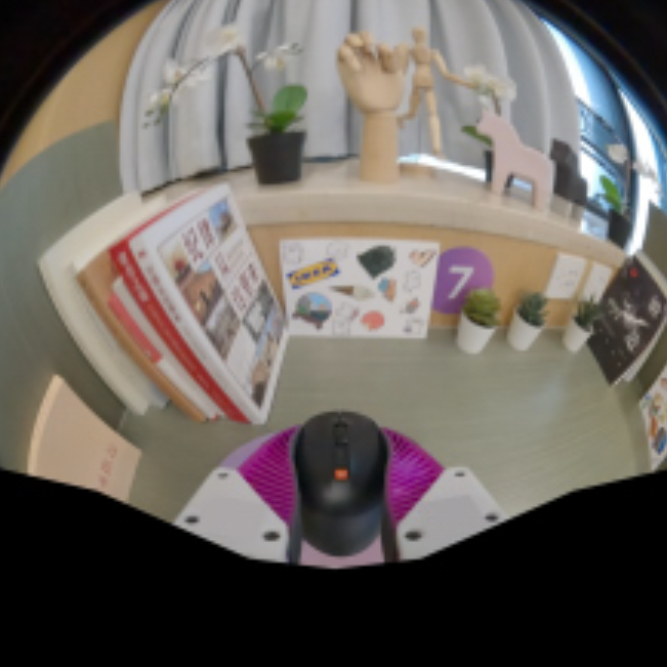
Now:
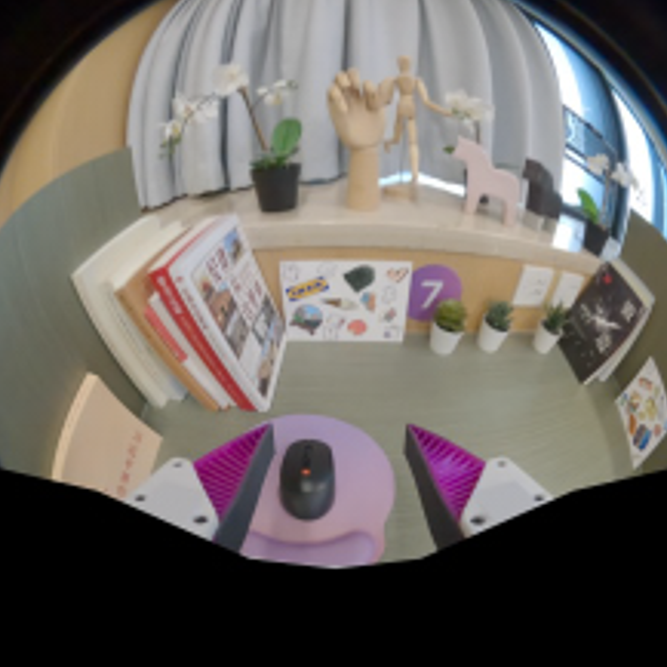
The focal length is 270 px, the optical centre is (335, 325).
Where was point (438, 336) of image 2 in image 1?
[467, 331]
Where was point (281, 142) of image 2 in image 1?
[283, 106]
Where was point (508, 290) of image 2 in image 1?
[541, 280]
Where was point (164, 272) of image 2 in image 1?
[125, 246]
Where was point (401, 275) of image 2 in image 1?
[426, 258]
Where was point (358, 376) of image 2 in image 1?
[374, 380]
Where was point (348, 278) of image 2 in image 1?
[363, 260]
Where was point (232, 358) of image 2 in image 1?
[215, 358]
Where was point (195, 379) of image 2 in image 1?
[173, 384]
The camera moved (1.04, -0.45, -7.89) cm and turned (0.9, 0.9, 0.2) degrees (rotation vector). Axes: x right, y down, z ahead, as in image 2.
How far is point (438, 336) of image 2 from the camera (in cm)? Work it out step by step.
Same point in image 1: (467, 331)
Lens distortion: too large to triangulate
Depth by eye ~ 44.0 cm
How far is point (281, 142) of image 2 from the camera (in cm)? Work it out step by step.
Same point in image 1: (283, 106)
Lens distortion: too large to triangulate
Depth by eye ~ 36.8 cm
